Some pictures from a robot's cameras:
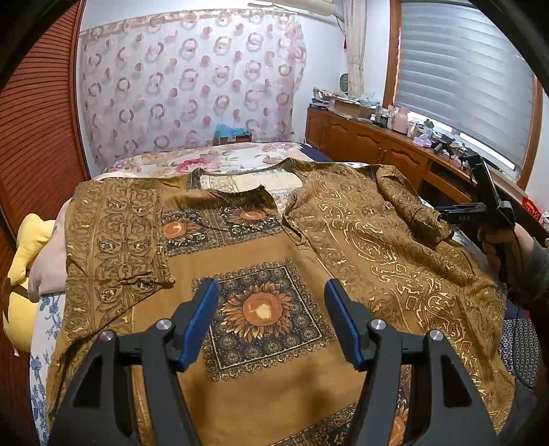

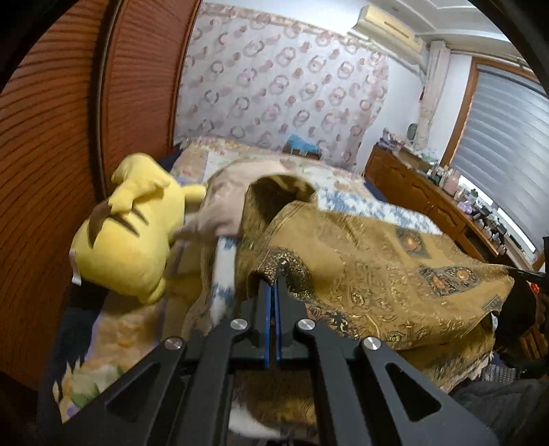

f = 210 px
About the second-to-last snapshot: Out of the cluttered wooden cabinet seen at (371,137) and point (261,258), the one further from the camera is the cluttered wooden cabinet seen at (371,137).
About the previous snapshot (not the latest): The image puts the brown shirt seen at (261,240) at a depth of 241 mm.
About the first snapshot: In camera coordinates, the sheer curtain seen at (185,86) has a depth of 1521 mm.
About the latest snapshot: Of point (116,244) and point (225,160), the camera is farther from point (225,160).
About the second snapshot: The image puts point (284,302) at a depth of 92 mm.
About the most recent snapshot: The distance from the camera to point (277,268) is 115 mm.
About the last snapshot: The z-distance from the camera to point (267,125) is 2010 mm.
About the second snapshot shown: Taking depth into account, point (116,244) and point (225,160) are 1003 mm apart.
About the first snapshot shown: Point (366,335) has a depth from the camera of 68 mm.
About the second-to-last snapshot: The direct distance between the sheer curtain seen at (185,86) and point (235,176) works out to 1840 mm.
